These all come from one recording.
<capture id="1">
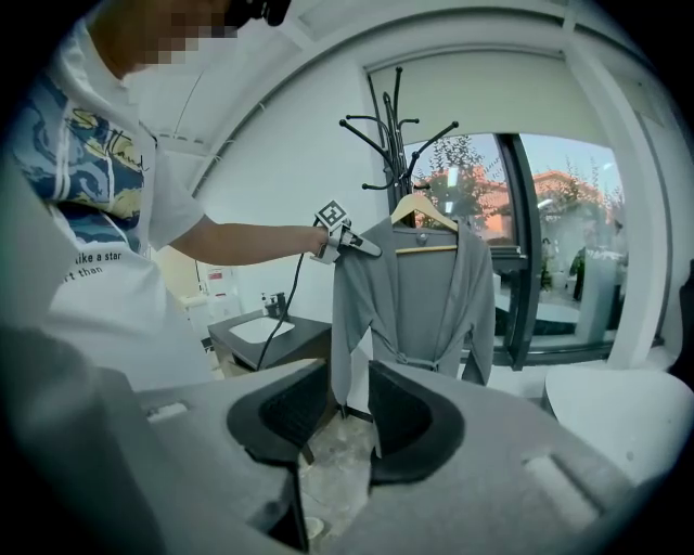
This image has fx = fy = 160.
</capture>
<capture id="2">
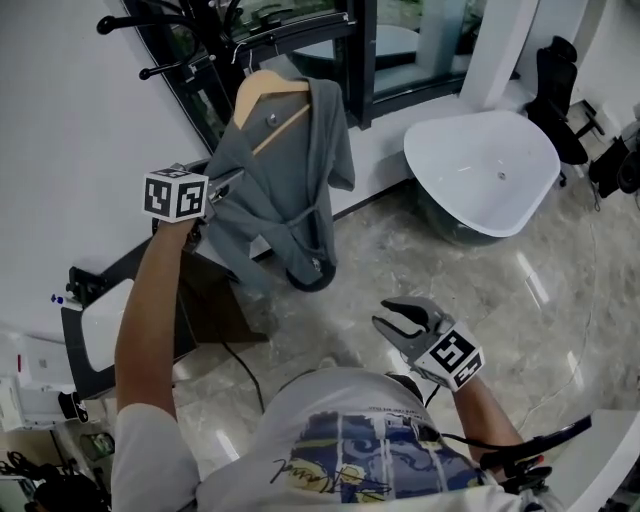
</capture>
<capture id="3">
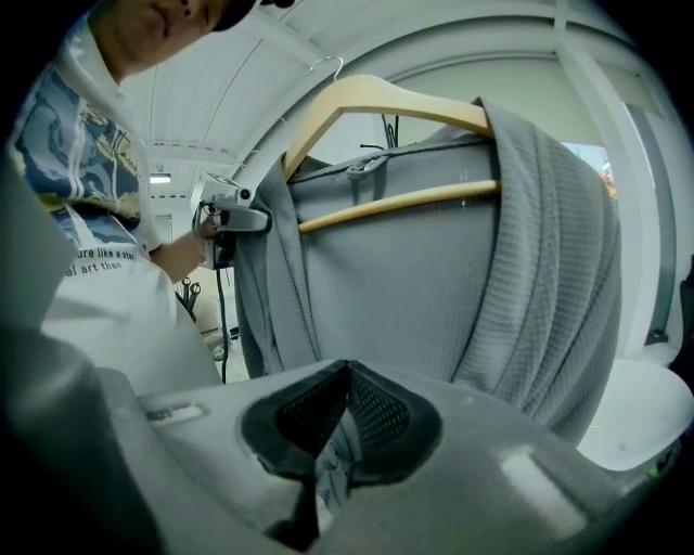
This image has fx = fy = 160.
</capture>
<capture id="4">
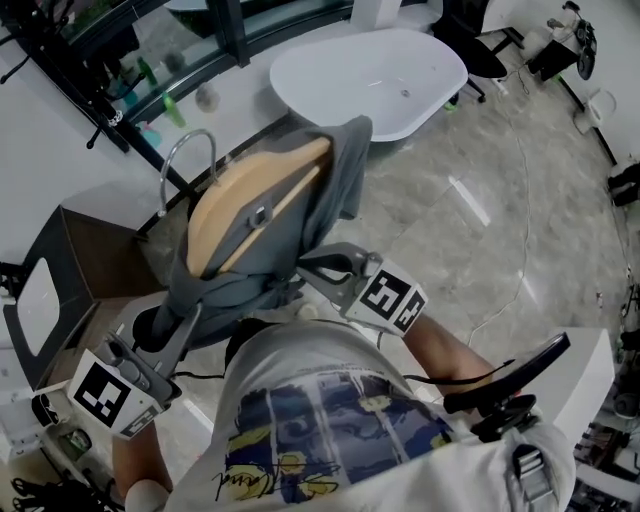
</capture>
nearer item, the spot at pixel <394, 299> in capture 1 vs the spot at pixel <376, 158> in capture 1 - The spot at pixel <394, 299> in capture 1.
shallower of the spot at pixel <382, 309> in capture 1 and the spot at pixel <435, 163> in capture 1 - The spot at pixel <382, 309> in capture 1.
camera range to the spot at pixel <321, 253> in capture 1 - 41.6 cm.
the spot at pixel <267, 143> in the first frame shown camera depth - 105.1 cm.
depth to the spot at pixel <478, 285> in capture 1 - 38.9 cm.
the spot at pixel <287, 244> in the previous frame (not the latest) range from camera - 16.8 cm.
